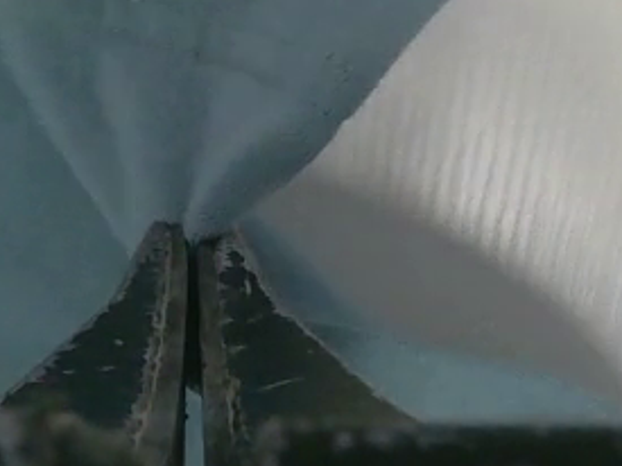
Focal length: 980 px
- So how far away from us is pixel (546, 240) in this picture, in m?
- About 0.206 meters.
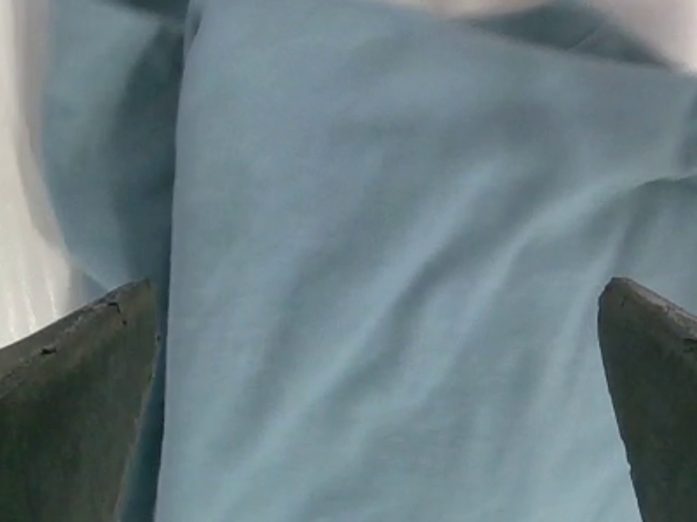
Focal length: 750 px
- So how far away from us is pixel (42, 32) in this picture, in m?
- About 0.211 meters.
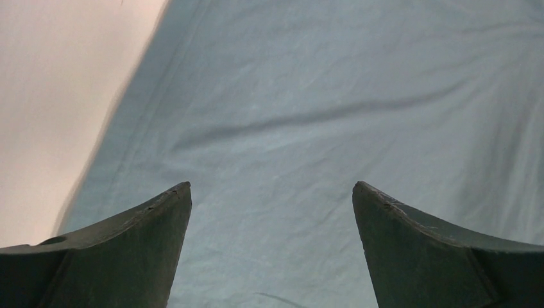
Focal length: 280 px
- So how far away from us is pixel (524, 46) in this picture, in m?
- About 0.382 meters.
